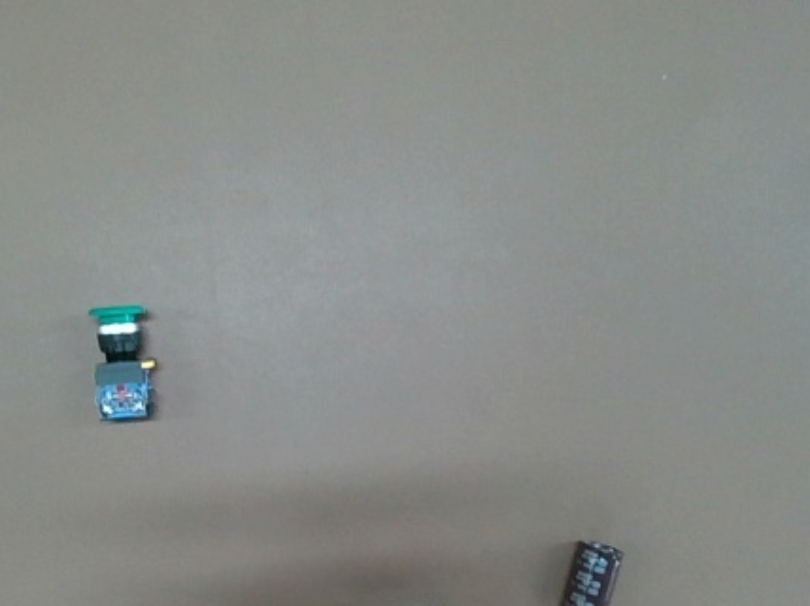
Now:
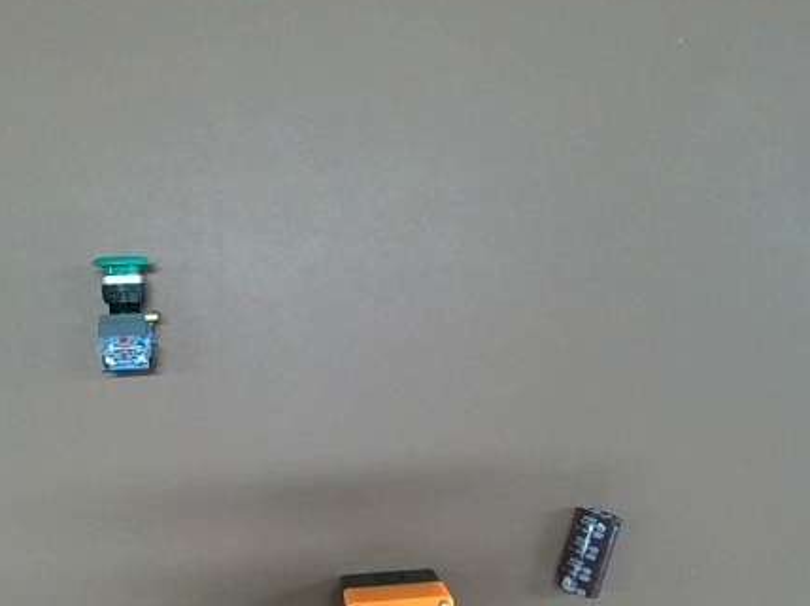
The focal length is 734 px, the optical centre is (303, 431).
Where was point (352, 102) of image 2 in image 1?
[340, 147]
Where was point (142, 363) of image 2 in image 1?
[139, 410]
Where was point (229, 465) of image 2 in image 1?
[228, 507]
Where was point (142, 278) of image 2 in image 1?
[138, 326]
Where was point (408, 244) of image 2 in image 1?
[401, 284]
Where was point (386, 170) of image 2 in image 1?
[376, 213]
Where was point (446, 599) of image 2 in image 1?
out of view
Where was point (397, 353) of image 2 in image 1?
[392, 393]
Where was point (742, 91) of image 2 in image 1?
[728, 125]
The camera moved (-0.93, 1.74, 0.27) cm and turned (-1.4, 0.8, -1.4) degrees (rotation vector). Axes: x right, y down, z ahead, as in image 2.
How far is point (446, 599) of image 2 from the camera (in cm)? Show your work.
Same point in image 1: out of view, so can't triangulate
Depth by eye ≈ 49.0 cm
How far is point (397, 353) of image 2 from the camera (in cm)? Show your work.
Same point in image 1: (392, 393)
Lens distortion: small
Corrected for the turn = (392, 393) rotated by (1.4, -0.8, 1.4) degrees = (383, 377)
Shift in y = 377 − 353 = 24 px
Pixels from centre = 377 − 431 = -54 px
Depth = (focal length × move down − pixels from centre × move ahead) / shift = (734 × 1.74 − (-54) × 0.27) / 24 = (1277.16 − (-14.58)) / 24 = 1291.74 / 24 = 53.8 cm
